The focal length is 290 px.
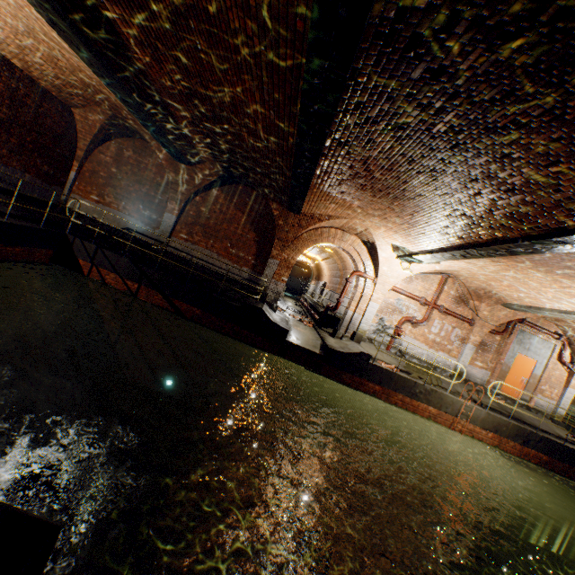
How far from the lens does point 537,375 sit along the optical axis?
1369 cm

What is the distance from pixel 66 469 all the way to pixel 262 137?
33.1 feet

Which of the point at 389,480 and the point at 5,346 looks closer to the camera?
the point at 5,346

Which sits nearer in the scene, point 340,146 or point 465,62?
point 465,62

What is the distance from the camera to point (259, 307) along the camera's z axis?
10.9m

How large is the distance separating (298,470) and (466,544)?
691cm

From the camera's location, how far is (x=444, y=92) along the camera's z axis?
3.63 m

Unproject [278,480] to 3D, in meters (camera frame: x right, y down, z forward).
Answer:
(-0.33, 6.75, 10.06)

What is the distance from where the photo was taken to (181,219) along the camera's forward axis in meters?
13.0

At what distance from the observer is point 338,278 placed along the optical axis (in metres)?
21.4

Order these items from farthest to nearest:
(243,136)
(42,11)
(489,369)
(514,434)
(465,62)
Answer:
(489,369)
(514,434)
(243,136)
(42,11)
(465,62)

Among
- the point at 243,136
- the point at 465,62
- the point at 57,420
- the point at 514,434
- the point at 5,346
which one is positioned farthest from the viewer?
the point at 514,434

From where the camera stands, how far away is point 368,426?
11.4m

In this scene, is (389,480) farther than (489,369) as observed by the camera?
No

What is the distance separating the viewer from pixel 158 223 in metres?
13.0

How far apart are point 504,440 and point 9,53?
2151 cm

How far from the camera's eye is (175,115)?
7.94m

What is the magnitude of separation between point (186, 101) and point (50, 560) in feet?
34.1

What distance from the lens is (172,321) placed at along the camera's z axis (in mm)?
10953

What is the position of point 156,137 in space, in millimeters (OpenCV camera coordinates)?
(-4334, -4989, 9531)

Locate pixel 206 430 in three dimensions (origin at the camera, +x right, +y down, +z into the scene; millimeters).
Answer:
(-3003, 5292, 10617)

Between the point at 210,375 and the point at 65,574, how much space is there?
6.05 m

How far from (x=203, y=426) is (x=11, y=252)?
8452 millimetres
